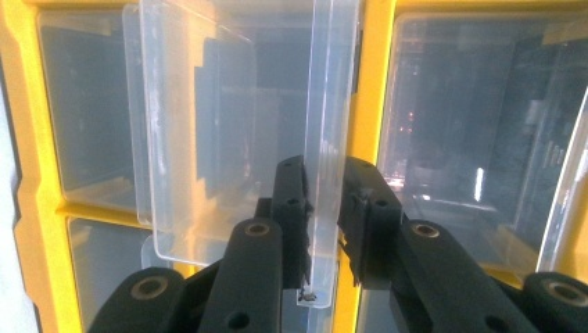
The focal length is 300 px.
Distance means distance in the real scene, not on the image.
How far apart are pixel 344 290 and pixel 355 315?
0.062 ft

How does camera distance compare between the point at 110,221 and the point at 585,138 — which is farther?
the point at 110,221

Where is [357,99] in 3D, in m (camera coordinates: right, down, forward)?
(0.028, -0.029, 0.133)

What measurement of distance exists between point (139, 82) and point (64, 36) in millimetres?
64

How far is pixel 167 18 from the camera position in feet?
0.426

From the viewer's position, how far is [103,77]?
16.3 centimetres

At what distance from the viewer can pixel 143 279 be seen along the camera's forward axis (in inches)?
2.40

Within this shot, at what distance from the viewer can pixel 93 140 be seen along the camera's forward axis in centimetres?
17.4

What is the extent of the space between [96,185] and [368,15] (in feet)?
0.581

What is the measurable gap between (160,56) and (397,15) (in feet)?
0.347

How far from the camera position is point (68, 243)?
198mm

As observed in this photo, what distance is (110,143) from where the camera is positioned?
0.564 feet

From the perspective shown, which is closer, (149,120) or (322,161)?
(322,161)

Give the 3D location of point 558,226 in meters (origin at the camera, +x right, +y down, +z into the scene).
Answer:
(0.108, 0.025, 0.122)

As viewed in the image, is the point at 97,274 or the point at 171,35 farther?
the point at 97,274

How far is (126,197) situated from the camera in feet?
0.585

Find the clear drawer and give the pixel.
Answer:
[229,139]

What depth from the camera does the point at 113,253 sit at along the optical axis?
19.2 cm
